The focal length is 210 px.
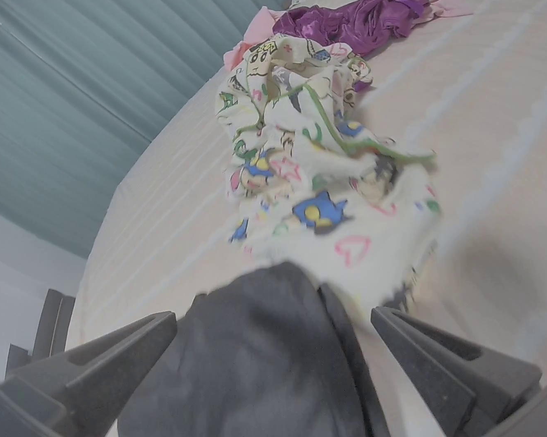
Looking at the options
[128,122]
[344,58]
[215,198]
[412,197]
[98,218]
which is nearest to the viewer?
[412,197]

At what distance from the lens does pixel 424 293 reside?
0.106 m

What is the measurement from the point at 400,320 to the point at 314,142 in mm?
100

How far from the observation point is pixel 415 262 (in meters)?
0.109

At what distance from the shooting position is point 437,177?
0.129 meters

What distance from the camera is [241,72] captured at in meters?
0.183

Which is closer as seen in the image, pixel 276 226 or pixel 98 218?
pixel 276 226

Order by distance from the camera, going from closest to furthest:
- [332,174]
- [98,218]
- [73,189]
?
[332,174] < [73,189] < [98,218]

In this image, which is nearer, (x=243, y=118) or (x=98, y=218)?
(x=243, y=118)

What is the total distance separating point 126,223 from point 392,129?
0.692 metres

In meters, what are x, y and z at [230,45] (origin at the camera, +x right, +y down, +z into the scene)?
(-0.281, -1.143, 1.143)

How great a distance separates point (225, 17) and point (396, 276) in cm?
163.2

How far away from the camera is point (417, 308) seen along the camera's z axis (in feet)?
0.343

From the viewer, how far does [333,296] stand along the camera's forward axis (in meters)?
0.119

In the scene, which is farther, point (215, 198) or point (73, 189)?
point (73, 189)

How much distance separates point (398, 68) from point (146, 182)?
0.731 metres

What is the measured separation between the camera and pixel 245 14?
1.027m

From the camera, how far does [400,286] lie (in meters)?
0.108

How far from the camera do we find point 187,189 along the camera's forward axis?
0.377 metres

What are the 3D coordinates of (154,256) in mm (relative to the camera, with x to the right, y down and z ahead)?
(-204, 67, 337)

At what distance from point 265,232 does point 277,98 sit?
108mm

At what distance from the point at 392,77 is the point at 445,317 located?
0.242 metres

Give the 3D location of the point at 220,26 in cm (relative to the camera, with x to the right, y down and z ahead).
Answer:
(-33.6, -122.6, 103.8)
